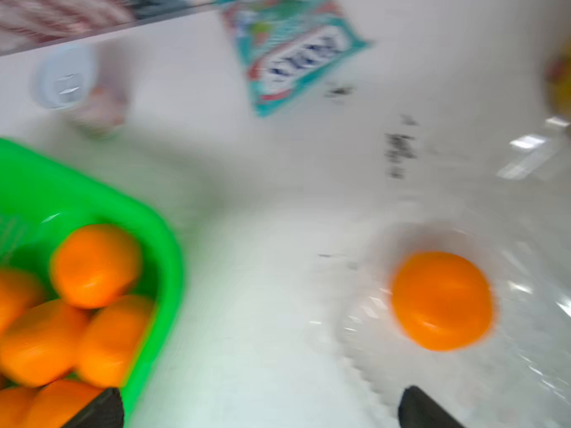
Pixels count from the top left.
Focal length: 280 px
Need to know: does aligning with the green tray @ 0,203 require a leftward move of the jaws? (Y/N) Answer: Y
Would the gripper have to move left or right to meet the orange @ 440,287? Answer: Right
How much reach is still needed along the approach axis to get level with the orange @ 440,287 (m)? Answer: 0.117 m
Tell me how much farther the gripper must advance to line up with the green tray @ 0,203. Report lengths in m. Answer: 0.213 m
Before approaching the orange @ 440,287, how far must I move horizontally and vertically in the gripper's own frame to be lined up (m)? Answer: Right 0.136 m / down 0.038 m
